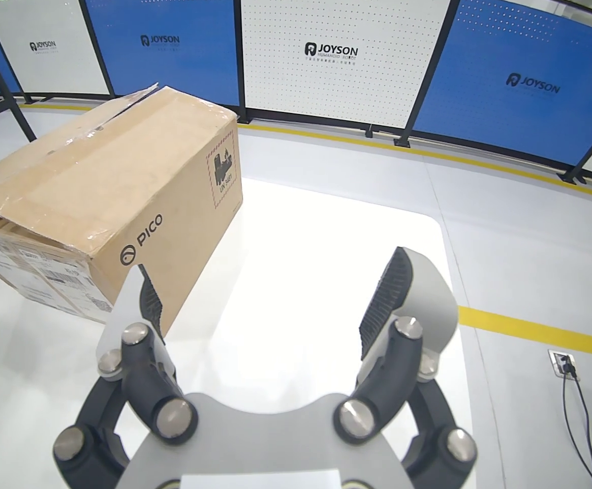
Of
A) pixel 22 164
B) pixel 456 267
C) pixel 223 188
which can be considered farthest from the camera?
pixel 456 267

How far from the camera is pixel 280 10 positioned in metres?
1.757

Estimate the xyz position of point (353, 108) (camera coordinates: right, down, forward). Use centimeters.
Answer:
(51.0, -118.7, 220.4)

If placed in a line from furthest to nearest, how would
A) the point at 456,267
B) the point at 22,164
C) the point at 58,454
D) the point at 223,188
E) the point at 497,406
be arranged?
the point at 456,267 > the point at 497,406 > the point at 223,188 > the point at 22,164 > the point at 58,454

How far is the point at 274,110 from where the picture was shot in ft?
7.601

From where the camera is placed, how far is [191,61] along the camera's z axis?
208.5 centimetres

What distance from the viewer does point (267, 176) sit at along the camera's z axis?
1.732m

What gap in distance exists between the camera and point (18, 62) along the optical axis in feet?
6.814

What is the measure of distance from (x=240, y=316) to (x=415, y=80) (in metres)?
2.392

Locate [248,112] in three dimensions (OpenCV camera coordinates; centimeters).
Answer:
(-47.0, -126.2, 235.3)

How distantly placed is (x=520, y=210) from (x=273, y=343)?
7.285ft

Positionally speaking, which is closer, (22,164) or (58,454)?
(58,454)

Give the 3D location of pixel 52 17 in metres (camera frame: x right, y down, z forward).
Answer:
(-2.193, -2.068, 1.810)

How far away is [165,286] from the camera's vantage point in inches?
11.02

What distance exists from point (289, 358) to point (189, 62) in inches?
105.95

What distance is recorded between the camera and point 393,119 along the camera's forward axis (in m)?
2.221

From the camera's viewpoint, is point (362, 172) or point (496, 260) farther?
point (362, 172)

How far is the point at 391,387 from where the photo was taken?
68 mm

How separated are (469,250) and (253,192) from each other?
1463 millimetres

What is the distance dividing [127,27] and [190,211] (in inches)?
110.99

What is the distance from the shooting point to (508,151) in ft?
7.314

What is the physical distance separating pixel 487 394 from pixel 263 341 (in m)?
1.150
